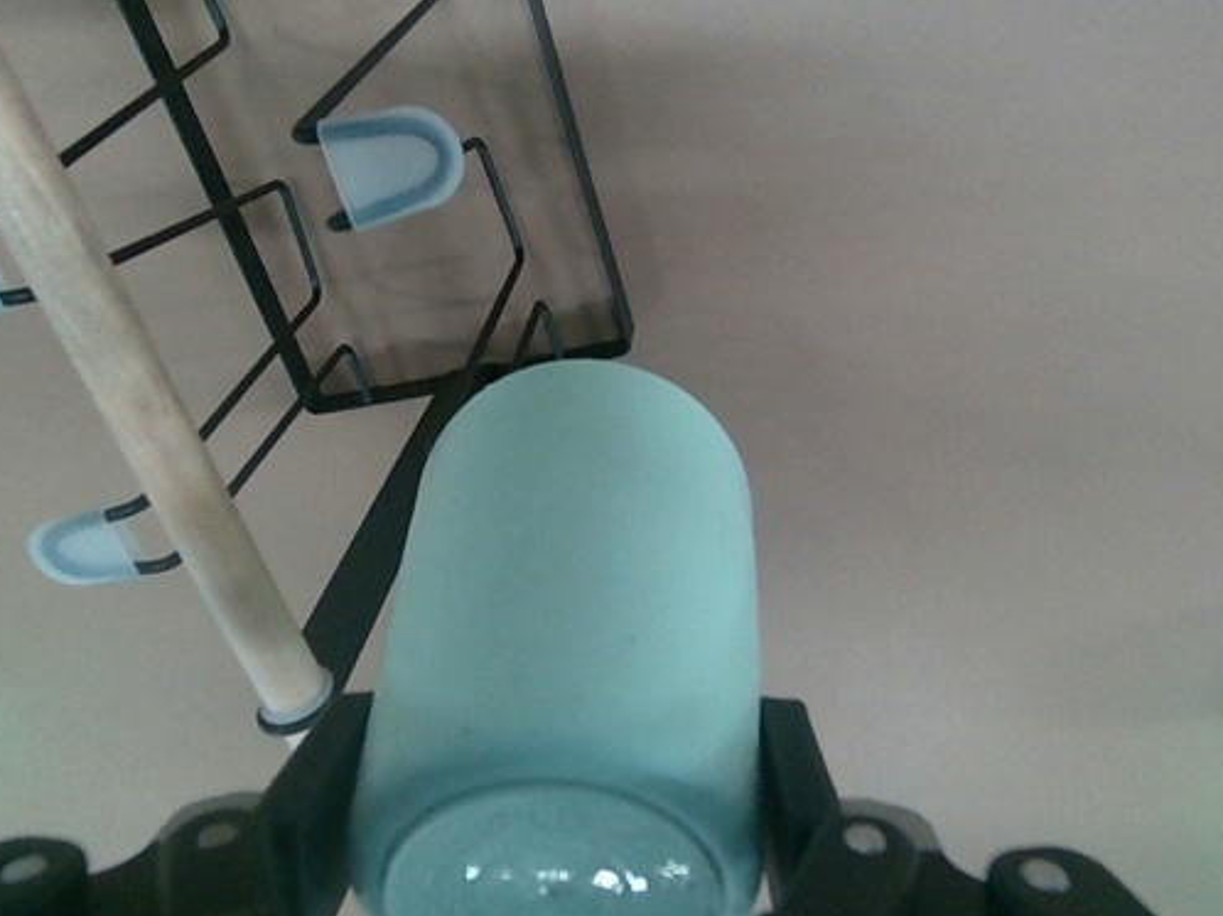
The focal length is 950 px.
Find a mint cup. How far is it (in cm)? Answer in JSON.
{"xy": [558, 823], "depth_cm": 12.2}
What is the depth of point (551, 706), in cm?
12.7
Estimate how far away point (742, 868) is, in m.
0.13
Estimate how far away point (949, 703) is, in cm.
43.1
